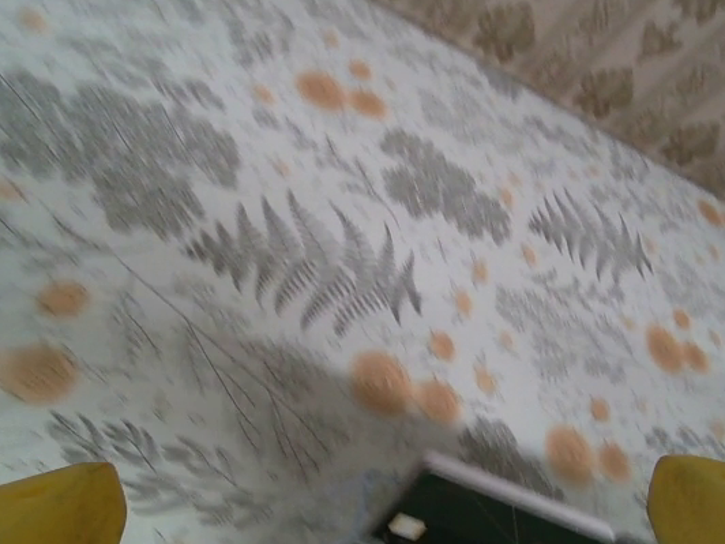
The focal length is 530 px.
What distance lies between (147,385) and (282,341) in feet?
0.247

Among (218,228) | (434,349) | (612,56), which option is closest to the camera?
(218,228)

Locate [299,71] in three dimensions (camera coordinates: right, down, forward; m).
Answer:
(-0.050, -0.157, 0.423)

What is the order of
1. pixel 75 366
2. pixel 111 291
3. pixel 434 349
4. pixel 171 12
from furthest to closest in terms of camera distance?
pixel 171 12
pixel 434 349
pixel 111 291
pixel 75 366

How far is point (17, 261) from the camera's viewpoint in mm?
263

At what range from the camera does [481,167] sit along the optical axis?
468mm

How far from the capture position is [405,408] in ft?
1.037

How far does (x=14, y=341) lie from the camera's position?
0.245 metres

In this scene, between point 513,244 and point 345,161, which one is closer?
point 345,161

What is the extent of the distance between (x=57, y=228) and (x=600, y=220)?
0.456m

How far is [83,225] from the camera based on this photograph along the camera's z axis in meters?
0.287

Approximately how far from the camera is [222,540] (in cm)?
24.1

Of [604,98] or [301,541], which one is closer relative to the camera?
[301,541]

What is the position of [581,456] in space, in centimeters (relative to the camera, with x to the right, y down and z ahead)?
(15.1, 12.7, 35.8)

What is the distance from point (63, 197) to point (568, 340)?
35.7cm

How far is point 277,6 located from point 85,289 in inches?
11.88

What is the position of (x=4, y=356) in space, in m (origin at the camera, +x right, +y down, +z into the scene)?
(-0.162, 0.038, 0.241)

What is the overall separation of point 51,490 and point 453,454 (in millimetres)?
269

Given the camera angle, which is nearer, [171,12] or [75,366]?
[75,366]

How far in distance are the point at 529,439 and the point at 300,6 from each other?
39.7cm

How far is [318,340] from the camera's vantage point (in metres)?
0.314

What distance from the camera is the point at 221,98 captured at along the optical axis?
373mm

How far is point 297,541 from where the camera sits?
0.254 meters
